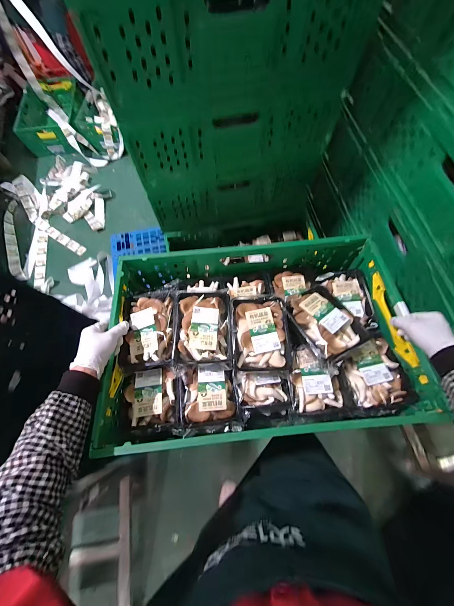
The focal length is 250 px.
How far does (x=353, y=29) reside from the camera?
0.503 meters

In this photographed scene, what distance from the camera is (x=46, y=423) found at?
33.7 cm

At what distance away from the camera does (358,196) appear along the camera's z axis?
2.829 feet

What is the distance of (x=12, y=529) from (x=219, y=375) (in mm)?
339

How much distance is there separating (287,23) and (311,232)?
0.613 meters

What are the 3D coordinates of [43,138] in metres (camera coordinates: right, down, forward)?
(-1.364, -1.230, 1.799)

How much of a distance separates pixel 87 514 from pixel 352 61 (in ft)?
5.976

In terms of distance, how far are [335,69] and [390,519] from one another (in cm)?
157.6

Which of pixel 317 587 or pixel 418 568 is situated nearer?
pixel 317 587

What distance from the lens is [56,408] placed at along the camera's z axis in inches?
13.77

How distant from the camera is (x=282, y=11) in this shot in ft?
1.516

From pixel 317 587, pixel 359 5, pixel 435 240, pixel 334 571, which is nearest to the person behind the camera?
pixel 317 587

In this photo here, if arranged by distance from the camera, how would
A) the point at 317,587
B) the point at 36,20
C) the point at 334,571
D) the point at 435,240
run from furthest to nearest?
the point at 36,20 > the point at 435,240 > the point at 334,571 > the point at 317,587

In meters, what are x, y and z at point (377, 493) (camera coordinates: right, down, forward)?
(0.651, 0.817, 1.075)

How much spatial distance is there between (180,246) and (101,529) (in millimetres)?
1285

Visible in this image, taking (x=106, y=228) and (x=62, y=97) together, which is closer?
(x=106, y=228)

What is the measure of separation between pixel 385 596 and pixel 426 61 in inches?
36.13

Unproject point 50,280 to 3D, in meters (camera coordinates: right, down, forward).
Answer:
(-1.091, -0.144, 1.518)

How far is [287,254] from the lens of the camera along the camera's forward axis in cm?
62.2

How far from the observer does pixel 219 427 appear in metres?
0.502

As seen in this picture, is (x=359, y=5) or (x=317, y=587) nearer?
(x=317, y=587)

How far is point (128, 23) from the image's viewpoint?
0.424m

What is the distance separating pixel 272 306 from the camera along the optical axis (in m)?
0.535
